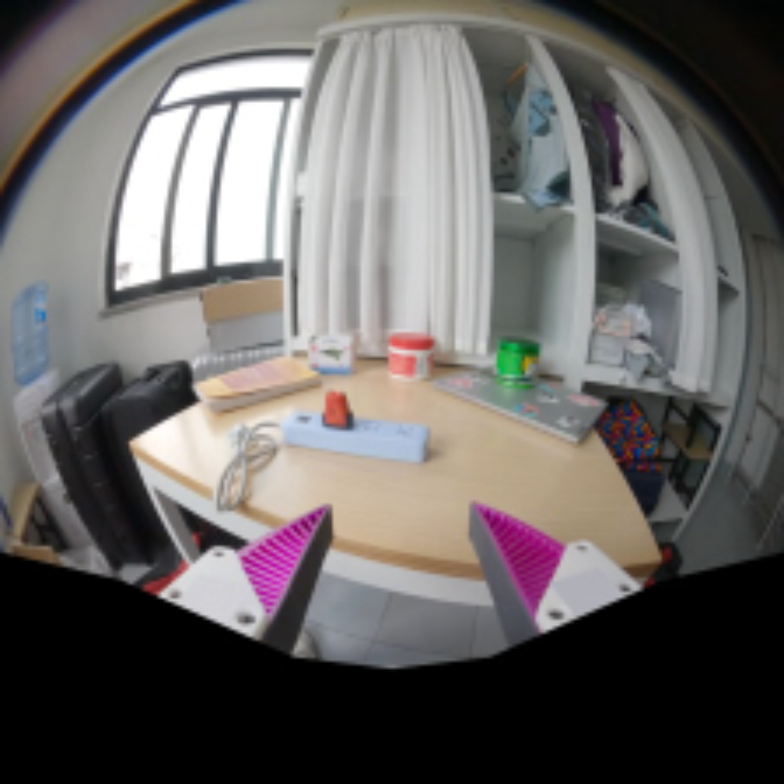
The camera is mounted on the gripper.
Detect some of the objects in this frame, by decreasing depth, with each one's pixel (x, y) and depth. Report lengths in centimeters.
1. cardboard box: [250, 313]; 97.9 cm
2. colorful bag: [624, 428]; 75.7 cm
3. small white box: [327, 355]; 68.0 cm
4. white curtain: [397, 222]; 67.7 cm
5. red and white canister: [411, 358]; 63.3 cm
6. book: [278, 376]; 60.1 cm
7. green plastic jar: [516, 358]; 55.6 cm
8. gray laptop: [565, 414]; 45.4 cm
9. white power strip: [372, 439]; 36.3 cm

